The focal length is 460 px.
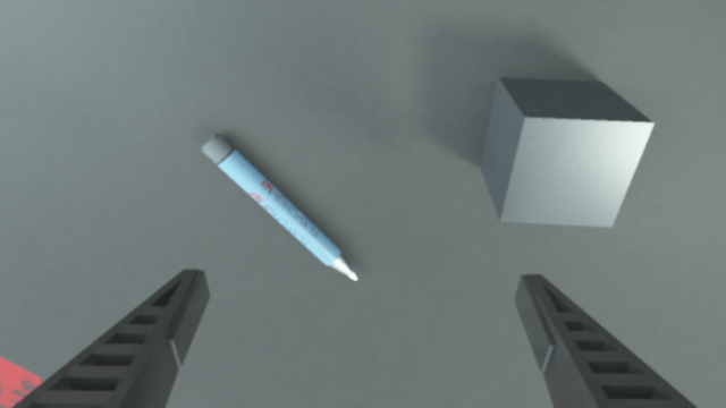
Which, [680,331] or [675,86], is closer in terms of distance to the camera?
[675,86]

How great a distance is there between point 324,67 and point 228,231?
8.9 centimetres

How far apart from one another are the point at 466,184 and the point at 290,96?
79 mm

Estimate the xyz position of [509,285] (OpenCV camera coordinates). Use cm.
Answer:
(7.0, 3.9, 21.8)

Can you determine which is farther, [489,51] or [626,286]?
[626,286]

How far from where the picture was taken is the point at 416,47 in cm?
15.9

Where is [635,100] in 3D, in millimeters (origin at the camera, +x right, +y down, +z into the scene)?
(100, -38, 166)

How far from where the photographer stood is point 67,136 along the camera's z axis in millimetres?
184

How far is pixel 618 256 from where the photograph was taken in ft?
0.676

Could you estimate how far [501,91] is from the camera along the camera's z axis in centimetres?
15.8

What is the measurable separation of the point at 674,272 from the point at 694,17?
11.5 centimetres

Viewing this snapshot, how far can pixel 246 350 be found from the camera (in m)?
0.252

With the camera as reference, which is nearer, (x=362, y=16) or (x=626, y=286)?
(x=362, y=16)

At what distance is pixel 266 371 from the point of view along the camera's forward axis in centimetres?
26.1

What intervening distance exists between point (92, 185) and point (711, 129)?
250 mm

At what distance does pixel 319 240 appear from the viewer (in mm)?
198

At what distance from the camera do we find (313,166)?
18.7 centimetres
